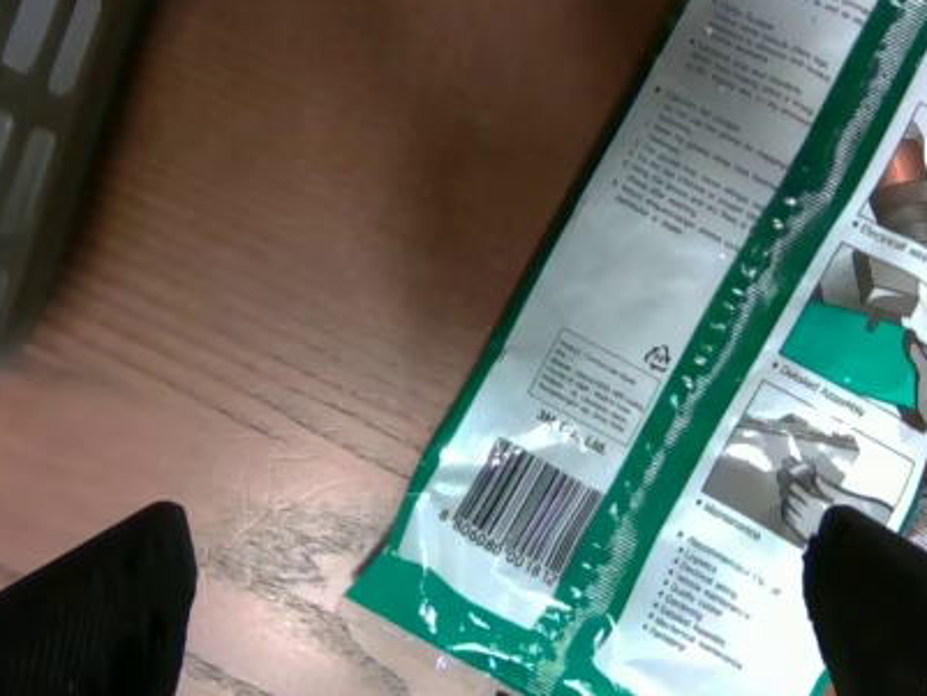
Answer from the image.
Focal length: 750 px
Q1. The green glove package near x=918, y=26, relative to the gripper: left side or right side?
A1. right

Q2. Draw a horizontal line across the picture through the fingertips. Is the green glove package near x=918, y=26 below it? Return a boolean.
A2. false

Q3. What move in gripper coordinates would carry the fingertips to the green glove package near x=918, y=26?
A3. right 12.9cm, up 4.4cm, forward 16.4cm

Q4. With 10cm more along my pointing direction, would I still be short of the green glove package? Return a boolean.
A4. true

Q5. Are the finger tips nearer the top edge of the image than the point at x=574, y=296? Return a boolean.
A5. false

